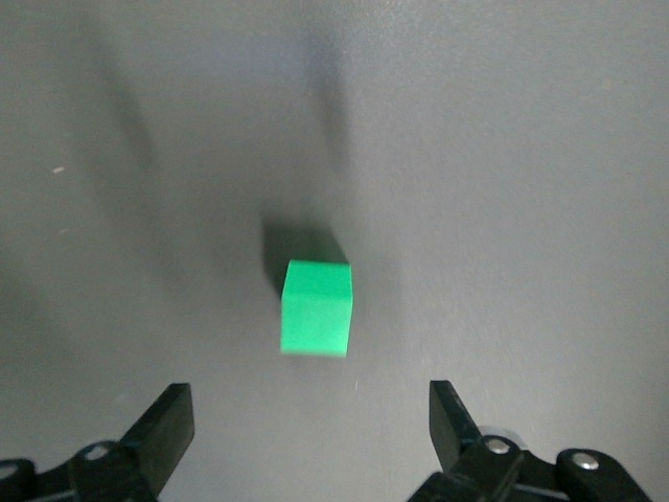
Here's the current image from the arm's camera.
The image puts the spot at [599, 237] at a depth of 21.6 cm.
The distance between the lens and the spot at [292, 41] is 17.1 cm.
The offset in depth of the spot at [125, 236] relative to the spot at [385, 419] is -6.6 cm.
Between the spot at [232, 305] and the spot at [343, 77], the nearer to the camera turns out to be the spot at [343, 77].
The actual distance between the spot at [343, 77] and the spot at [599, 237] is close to 15.9 cm.
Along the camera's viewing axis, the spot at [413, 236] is 21.5 cm out.
